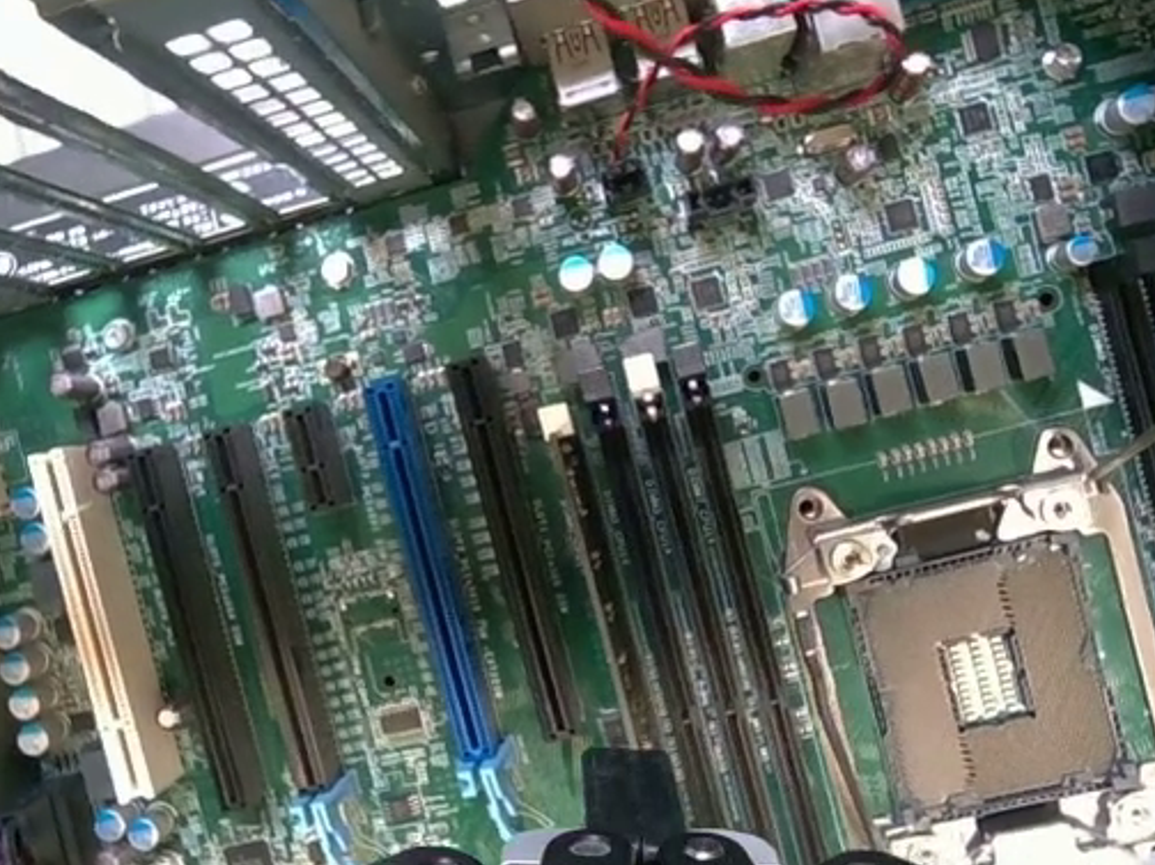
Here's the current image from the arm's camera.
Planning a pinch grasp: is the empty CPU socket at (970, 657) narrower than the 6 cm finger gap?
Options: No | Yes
Yes
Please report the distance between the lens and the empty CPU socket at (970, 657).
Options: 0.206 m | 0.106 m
0.206 m
